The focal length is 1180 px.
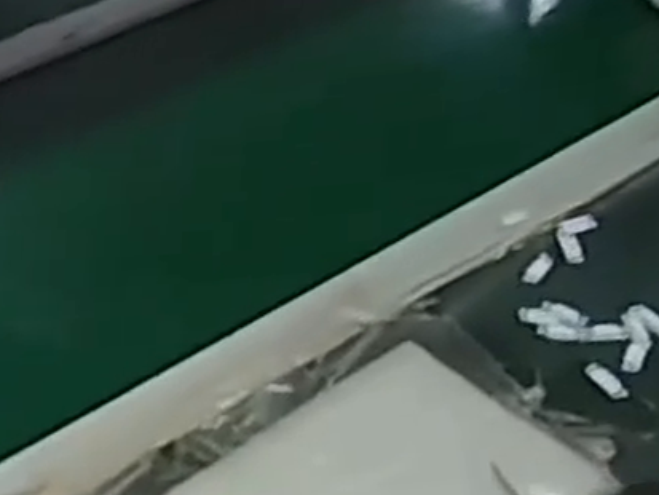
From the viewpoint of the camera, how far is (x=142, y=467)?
57.2 cm

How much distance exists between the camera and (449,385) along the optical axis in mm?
617

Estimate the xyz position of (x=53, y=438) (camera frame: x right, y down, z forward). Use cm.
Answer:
(-14.1, 9.8, 59.4)

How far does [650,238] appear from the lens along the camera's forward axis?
72.1 cm

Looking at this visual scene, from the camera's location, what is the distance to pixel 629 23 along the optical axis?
35.90 inches

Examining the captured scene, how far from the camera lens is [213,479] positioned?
56.6 centimetres

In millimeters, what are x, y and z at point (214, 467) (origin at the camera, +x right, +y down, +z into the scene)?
(-56, 105, 573)

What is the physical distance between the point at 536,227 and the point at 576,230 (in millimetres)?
22

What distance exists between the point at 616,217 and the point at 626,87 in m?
0.15

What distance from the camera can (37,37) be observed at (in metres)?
0.84

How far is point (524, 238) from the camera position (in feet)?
2.33

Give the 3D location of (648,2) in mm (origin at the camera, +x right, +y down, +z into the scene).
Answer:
(226, -179, 901)

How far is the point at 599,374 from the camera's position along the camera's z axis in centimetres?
64.7

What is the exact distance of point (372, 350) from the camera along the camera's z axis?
638 mm
